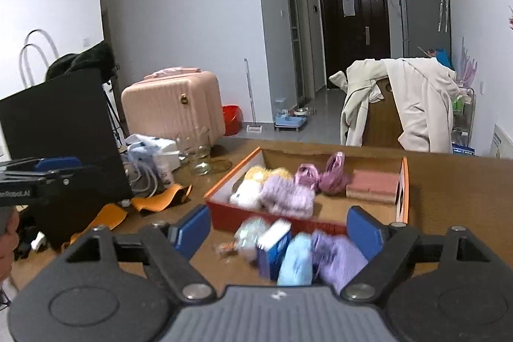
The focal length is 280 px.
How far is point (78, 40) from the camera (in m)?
2.078
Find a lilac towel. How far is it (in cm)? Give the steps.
Pixel: (284, 198)
Edge pixels: (261, 192), (313, 201)
Span in the image = sqrt((313 - 261)^2 + (201 - 192)^2) = 53 px
Real span ≈ 9.6 cm
Depth = focal length * real span / span in the image = 280 * 9.6 / 53 = 50.7 cm
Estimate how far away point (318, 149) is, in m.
0.781
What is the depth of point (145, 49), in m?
3.474
